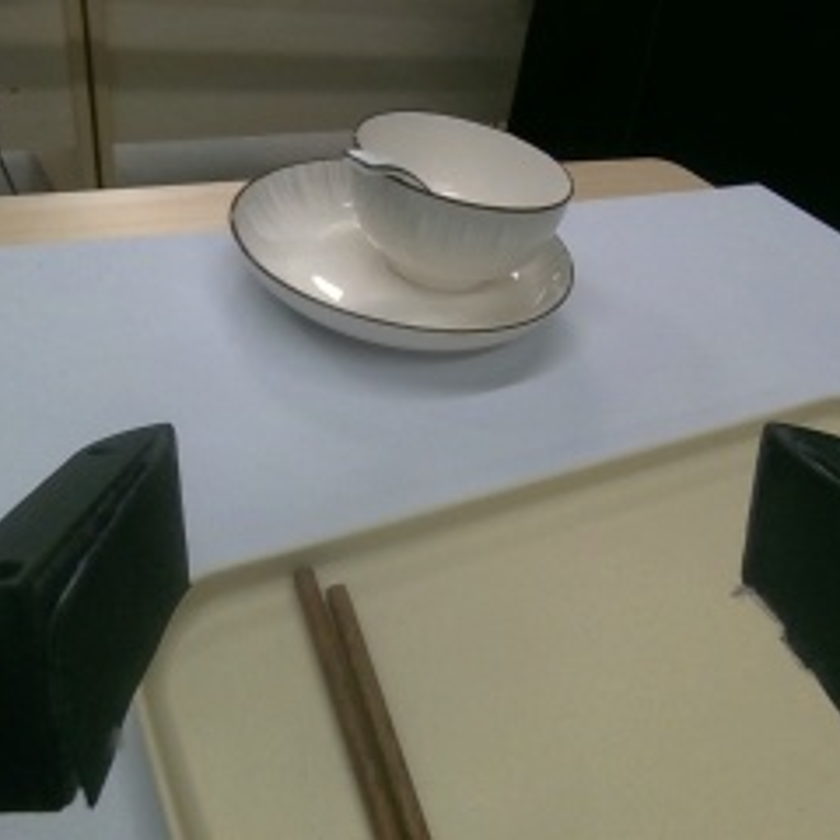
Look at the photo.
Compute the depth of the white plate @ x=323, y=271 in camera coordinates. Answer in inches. Approximately 15.9 in.
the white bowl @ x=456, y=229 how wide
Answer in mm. Approximately 101 mm.
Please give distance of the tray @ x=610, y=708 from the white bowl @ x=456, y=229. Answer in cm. My estimate is 21.4 cm.
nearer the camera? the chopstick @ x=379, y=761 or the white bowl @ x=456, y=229 The chopstick is closer.
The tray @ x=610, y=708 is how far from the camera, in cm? The tray @ x=610, y=708 sits about 24.2 cm away.
